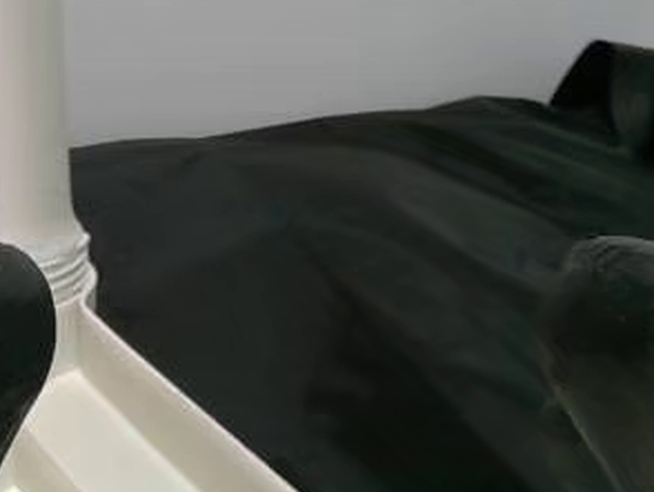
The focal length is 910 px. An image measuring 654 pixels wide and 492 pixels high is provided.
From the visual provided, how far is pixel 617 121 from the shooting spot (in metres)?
0.626

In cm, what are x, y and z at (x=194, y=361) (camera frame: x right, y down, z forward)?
(-4.9, 4.3, 33.4)

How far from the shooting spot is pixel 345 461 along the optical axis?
0.298m

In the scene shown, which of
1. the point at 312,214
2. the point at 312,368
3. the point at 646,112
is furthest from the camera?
the point at 646,112

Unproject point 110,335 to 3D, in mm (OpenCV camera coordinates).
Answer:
(-73, 30, 304)

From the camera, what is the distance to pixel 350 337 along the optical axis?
1.199 ft

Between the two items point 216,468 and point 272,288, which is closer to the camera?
point 216,468

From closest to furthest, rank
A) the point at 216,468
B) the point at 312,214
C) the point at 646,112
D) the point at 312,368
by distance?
the point at 216,468, the point at 312,368, the point at 312,214, the point at 646,112

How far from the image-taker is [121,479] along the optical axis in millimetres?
267

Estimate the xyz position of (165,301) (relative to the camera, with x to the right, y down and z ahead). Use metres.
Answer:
(-0.066, 0.023, 0.367)

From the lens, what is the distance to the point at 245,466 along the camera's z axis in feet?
0.862

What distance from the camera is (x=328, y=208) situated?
455 mm

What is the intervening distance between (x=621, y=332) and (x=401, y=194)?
0.395 metres

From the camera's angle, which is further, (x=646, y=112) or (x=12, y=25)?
(x=646, y=112)

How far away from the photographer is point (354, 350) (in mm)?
358

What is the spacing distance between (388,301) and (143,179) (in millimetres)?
146

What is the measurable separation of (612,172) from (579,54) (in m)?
0.141

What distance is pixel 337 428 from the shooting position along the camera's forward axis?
0.313 meters

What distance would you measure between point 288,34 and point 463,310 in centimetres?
24.8

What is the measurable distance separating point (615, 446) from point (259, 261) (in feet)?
1.043

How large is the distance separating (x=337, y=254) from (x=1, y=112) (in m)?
0.175

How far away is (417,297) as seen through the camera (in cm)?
39.8

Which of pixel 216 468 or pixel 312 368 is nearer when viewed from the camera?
pixel 216 468
